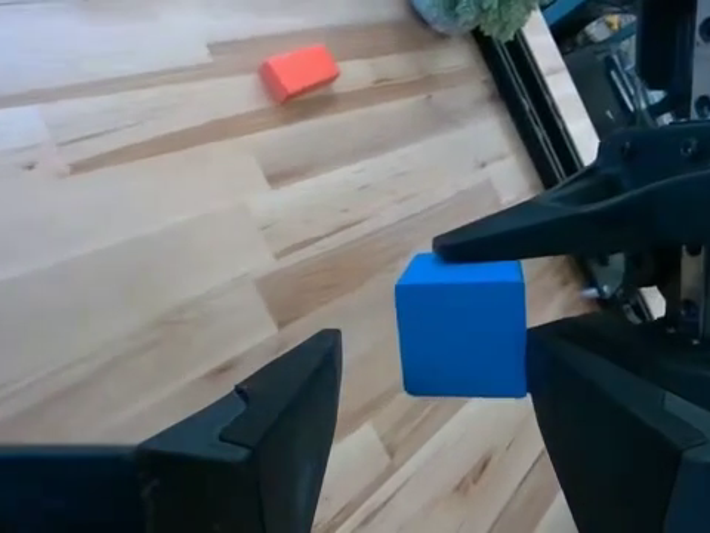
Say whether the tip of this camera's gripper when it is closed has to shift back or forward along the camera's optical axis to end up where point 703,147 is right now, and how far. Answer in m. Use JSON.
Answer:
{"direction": "forward", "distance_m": 0.020}

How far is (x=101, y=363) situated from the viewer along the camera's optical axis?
0.271 meters

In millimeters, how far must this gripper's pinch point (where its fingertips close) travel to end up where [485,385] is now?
16

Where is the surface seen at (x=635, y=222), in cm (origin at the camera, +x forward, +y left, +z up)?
(12.2, -7.5, 1.2)

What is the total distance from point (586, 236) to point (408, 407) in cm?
27.2

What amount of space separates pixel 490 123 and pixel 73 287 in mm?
424

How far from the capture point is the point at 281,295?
1.102 feet

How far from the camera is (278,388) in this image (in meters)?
0.075

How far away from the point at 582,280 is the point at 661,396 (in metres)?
0.522

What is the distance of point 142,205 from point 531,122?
1.403 feet

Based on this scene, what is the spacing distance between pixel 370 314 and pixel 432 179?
15.3 cm

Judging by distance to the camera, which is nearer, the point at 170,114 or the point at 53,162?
the point at 53,162

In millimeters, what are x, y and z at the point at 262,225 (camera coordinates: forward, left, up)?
(342, 63, 28)

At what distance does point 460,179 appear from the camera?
469mm

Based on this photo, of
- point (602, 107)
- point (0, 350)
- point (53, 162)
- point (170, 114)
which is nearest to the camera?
point (0, 350)

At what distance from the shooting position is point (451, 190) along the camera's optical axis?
458 millimetres

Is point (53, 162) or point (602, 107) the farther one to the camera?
point (602, 107)

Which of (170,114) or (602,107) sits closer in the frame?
(170,114)

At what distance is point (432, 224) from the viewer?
1.420 ft

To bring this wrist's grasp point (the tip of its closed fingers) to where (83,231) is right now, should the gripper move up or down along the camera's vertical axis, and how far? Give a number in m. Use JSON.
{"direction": "up", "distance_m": 0.040}

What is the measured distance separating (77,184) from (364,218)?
196mm

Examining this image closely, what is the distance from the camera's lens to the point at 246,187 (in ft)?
1.123

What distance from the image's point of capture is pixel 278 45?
1.276 ft

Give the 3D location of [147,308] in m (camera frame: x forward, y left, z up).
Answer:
(0.289, 0.120, -0.024)

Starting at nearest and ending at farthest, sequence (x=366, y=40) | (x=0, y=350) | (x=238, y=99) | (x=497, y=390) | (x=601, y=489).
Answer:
1. (x=601, y=489)
2. (x=497, y=390)
3. (x=0, y=350)
4. (x=238, y=99)
5. (x=366, y=40)

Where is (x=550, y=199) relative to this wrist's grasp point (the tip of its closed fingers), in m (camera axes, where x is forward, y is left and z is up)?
(0.029, -0.038, 0.040)

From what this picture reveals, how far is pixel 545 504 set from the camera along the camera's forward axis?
1.378ft
